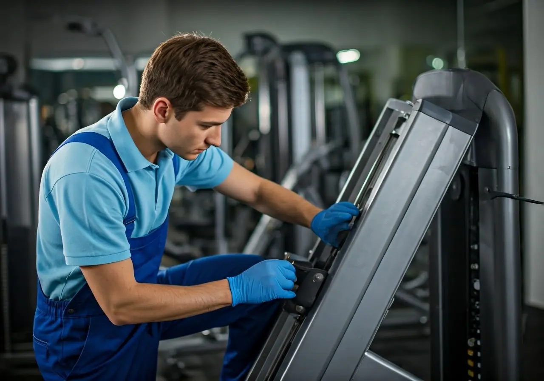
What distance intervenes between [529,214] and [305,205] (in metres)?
2.34

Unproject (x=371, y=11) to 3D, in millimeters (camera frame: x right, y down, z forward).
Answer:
(1299, -2330, 7027)

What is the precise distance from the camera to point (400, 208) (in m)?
1.23

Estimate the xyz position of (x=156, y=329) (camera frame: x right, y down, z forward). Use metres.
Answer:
(-0.31, 0.37, 1.44)

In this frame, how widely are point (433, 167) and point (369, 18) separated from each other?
6.27 meters

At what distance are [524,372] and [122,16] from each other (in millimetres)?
6024

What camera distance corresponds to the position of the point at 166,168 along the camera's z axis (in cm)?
145

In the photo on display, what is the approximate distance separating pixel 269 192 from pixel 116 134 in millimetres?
521

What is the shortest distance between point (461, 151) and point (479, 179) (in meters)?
0.16

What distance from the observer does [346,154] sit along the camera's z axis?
4562mm

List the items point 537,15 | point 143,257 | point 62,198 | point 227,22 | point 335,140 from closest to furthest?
1. point 62,198
2. point 143,257
3. point 537,15
4. point 335,140
5. point 227,22

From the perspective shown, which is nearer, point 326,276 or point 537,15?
point 326,276

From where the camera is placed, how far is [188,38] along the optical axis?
1.25 m

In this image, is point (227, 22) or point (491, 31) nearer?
point (491, 31)

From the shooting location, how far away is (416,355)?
8.64ft

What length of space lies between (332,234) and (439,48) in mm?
5852

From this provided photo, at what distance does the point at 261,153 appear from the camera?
5098 mm

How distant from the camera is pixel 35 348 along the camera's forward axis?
141cm

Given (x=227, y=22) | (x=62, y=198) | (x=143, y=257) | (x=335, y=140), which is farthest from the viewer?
(x=227, y=22)

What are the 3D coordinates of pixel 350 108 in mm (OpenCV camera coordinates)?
(566, -591, 3873)

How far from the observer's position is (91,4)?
6648 mm

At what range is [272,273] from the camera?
1.26 meters

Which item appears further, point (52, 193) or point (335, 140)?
point (335, 140)
